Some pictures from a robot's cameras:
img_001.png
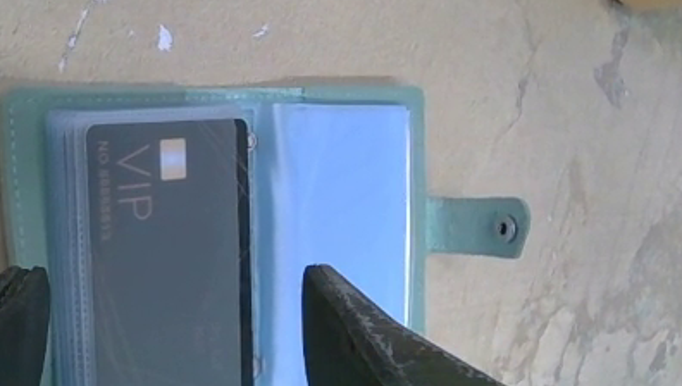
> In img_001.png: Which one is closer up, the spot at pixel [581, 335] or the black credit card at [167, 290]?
the black credit card at [167, 290]
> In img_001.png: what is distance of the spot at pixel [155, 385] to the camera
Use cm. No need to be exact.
20cm
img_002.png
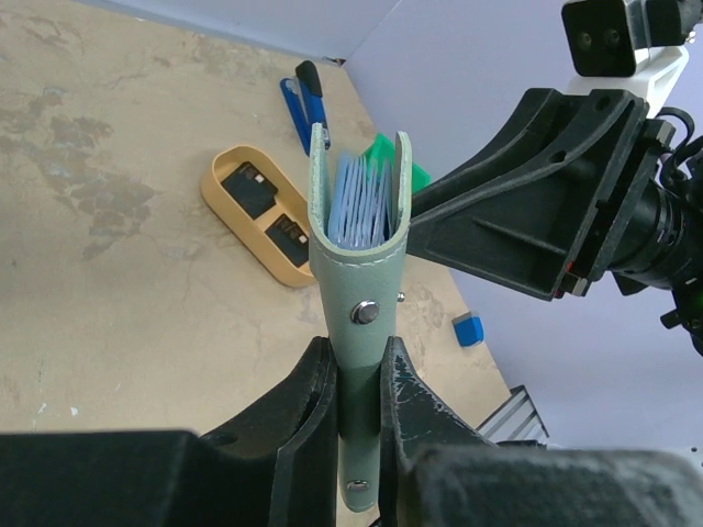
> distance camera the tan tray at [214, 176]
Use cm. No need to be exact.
55cm
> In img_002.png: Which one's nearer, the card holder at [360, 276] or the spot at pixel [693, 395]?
the card holder at [360, 276]
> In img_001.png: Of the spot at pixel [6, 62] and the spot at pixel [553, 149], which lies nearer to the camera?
the spot at pixel [6, 62]
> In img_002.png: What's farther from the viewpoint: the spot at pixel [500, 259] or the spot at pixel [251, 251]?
the spot at pixel [251, 251]
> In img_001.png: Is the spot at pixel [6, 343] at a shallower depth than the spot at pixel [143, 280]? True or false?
true
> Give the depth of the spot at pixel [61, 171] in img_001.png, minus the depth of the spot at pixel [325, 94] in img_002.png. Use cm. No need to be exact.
-69cm
